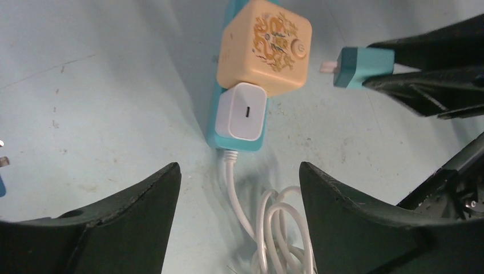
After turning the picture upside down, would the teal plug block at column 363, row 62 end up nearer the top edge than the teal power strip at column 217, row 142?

no

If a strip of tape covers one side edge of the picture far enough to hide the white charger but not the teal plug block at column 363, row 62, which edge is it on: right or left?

left

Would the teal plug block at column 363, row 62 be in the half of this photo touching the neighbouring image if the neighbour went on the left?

no

